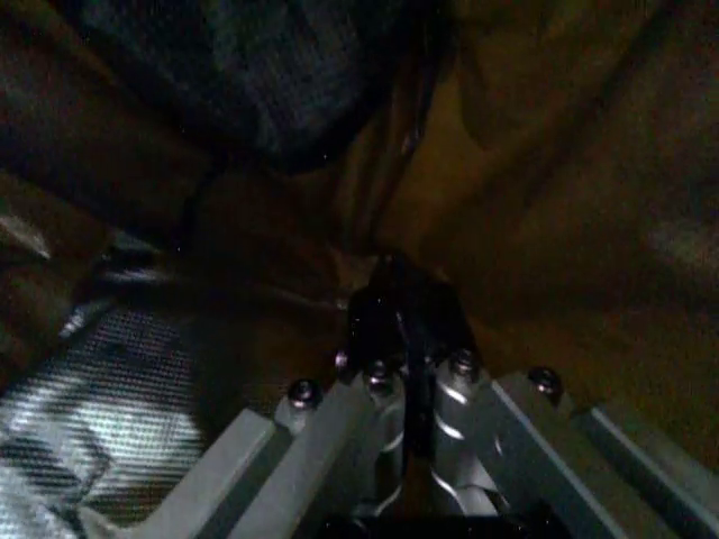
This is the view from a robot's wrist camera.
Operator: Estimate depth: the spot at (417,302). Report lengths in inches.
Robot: 4.6 inches.
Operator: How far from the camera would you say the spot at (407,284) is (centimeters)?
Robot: 12.5 centimeters.
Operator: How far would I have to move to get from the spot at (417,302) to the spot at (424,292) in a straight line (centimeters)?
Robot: 0.6 centimeters.
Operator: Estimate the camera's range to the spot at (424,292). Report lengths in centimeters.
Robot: 12.2 centimeters.
